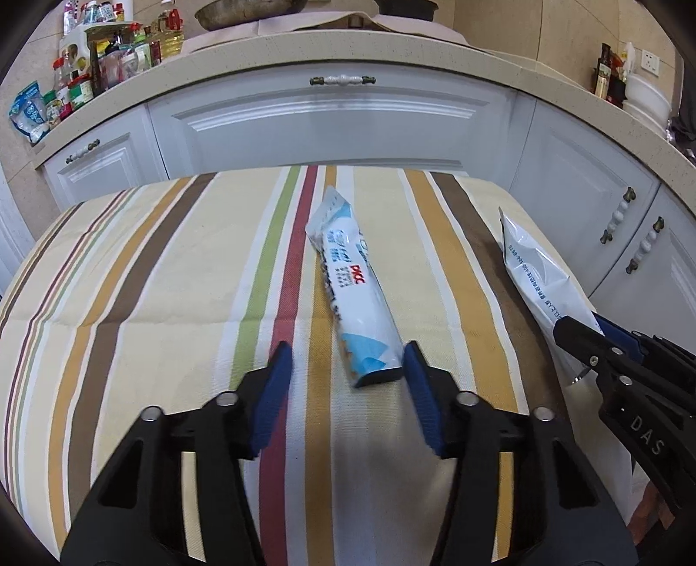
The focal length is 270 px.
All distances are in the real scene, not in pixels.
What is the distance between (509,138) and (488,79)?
0.170m

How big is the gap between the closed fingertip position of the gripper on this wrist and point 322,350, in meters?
0.015

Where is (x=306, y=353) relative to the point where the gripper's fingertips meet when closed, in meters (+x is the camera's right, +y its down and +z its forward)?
(-0.022, 0.003, 0.005)

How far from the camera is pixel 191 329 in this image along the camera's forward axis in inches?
5.55

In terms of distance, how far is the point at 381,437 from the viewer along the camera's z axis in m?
0.107

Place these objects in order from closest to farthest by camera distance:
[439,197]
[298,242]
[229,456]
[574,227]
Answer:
[229,456], [298,242], [439,197], [574,227]

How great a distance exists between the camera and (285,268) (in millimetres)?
176

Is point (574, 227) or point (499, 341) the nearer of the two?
point (499, 341)

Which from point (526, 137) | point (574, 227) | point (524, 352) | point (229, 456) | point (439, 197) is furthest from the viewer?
point (526, 137)

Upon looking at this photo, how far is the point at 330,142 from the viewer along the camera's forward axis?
47.9 centimetres

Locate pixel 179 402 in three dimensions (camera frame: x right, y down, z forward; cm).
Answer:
(-9.0, 6.4, 11.1)

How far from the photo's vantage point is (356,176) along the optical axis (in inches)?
10.46

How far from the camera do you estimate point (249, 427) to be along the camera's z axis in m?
0.068

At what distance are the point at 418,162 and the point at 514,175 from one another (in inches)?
9.74

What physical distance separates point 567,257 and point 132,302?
2.178ft

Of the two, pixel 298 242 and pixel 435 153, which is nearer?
pixel 298 242

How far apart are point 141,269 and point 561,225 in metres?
0.663

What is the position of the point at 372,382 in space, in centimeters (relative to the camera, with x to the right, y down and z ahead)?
(1.1, 4.8, 12.1)

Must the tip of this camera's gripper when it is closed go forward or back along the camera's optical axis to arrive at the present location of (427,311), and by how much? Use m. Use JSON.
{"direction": "forward", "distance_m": 0.024}

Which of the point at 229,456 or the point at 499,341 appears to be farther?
the point at 499,341

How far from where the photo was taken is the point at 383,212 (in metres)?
0.221

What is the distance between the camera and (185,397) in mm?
114

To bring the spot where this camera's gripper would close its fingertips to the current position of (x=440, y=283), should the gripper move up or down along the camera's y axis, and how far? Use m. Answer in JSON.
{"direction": "up", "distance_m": 0.033}

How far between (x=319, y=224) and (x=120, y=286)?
174mm

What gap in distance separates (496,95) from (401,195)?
1.547 feet

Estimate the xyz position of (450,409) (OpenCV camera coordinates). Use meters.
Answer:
(0.032, 0.041, 0.074)

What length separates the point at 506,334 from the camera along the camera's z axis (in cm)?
14.2
